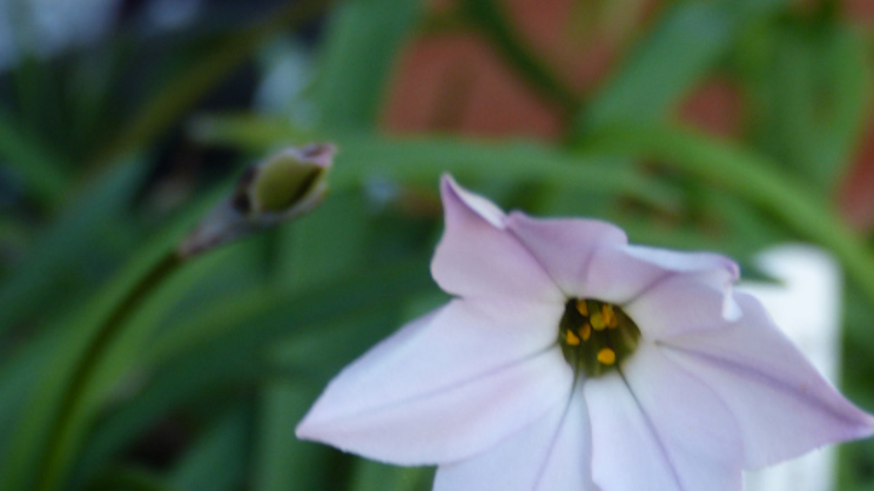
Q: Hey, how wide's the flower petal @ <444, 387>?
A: 0.4 inches
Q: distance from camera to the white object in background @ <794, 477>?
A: 9.5 inches
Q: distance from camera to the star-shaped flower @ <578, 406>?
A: 5.7 inches
